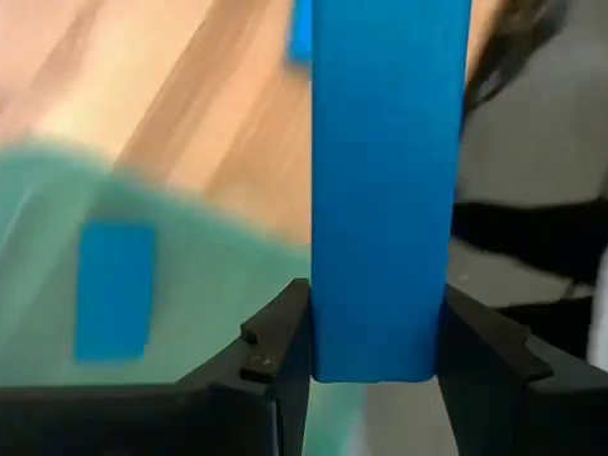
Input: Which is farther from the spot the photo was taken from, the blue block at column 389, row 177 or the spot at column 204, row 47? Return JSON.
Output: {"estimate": "spot at column 204, row 47"}
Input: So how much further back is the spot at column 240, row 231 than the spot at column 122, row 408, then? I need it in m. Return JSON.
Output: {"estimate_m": 0.215}
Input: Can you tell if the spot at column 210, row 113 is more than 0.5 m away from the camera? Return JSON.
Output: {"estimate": false}
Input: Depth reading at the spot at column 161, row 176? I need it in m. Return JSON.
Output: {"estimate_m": 0.229}
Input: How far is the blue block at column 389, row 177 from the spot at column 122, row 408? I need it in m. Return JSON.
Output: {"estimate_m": 0.064}
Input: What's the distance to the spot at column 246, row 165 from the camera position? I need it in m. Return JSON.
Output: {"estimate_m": 0.250}
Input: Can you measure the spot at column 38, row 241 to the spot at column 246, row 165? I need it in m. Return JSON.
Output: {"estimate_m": 0.113}
